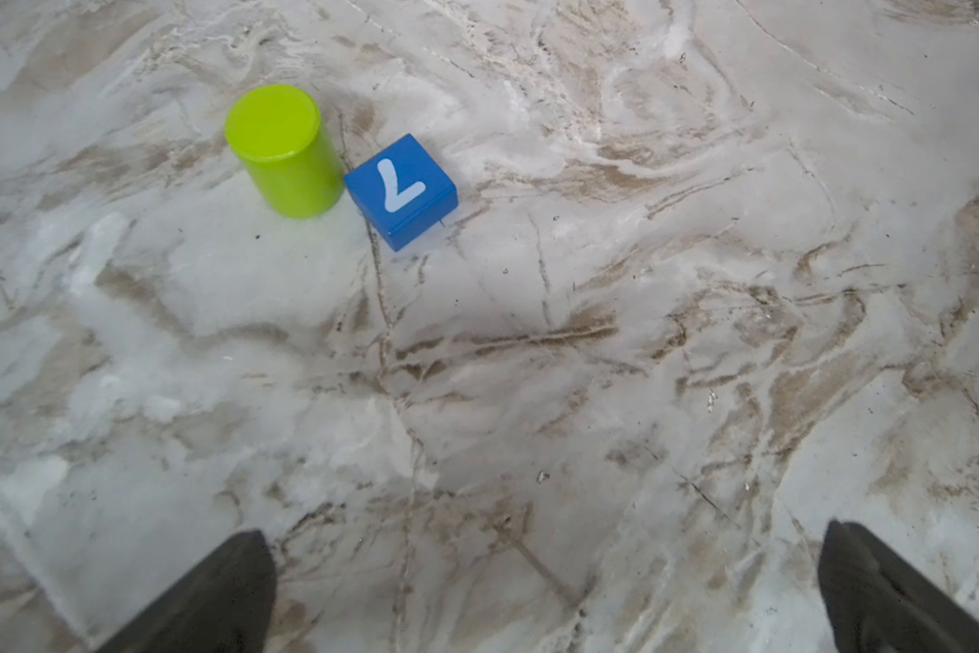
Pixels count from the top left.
> If this photo were printed as a transparency, would the lime green cylinder at <277, 138> appear on the left or right when viewed face-down?
right
> If the gripper moves left in the camera's view, relative to the dark blue block at <404, 190> is it heading toward it or away from it?
toward it
